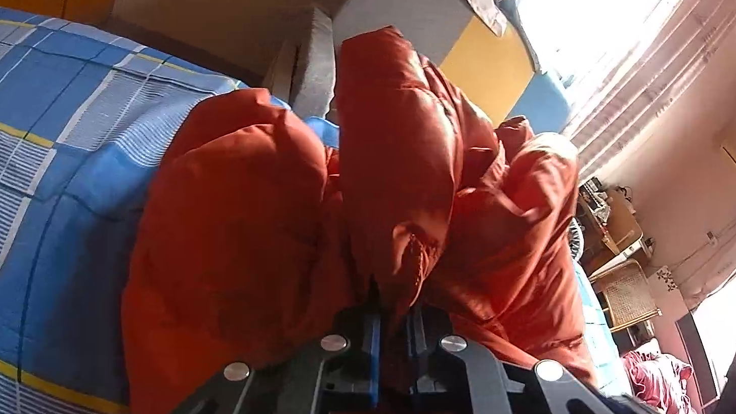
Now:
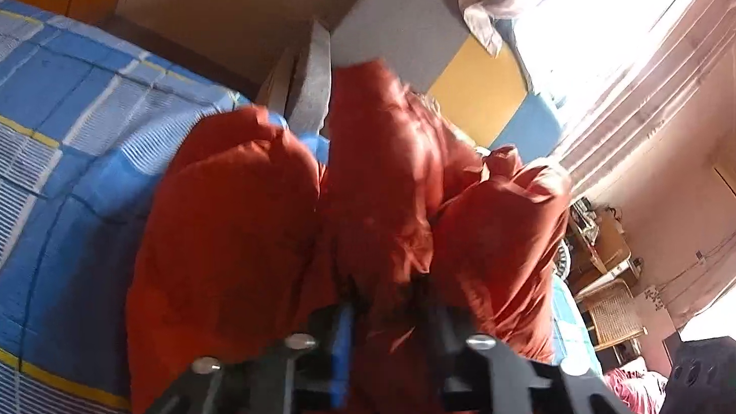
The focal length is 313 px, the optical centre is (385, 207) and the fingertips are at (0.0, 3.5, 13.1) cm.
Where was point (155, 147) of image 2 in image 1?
[151, 138]
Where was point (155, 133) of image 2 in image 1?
[152, 124]
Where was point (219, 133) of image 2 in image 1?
[217, 118]
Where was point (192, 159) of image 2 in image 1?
[190, 147]
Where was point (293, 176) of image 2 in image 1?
[297, 161]
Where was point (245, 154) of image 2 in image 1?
[245, 138]
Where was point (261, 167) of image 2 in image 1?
[263, 151]
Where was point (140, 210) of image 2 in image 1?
[136, 204]
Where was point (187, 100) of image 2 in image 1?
[185, 89]
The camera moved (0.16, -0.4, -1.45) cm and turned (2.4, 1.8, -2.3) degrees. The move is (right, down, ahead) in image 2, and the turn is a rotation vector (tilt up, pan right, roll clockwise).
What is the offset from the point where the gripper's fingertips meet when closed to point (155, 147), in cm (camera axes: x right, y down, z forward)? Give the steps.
In image 1: (151, 138)
Lens distortion: large, but it has little effect on this depth
With the camera's turn undone = (151, 138) rotated by (-2.4, -1.8, 2.3) degrees = (140, 140)
Parallax in x = 140 - 155 = -15 px
Pixels from centre = 140 - 385 = -245 px
Depth = (focal length * move right - pixels from centre * move ahead) / parallax = (313 * 0.16 - (-245) * (-1.45)) / (-15) = (50.08 - 355.25) / (-15) = -305.17 / (-15) = 20.3 cm
Right of the camera ≈ -19.1 cm
Down from the camera ≈ -5.0 cm
From the fingertips = (right, down, depth) - fingertips = (-19.1, -5.0, 20.3) - (0.0, 3.5, 13.1) = (-19.1, -8.5, 7.2) cm
Between the fingers? no
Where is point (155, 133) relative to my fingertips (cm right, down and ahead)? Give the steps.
In image 1: (152, 124)
Lens distortion: too large to triangulate
Depth ≈ 20.2 cm
Right of the camera ≈ -19.1 cm
Down from the camera ≈ -6.1 cm
From the fingertips = (right, down, depth) - fingertips = (-19.1, -6.1, 20.2) - (0.0, 3.5, 13.1) = (-19.1, -9.6, 7.1) cm
Between the fingers? no
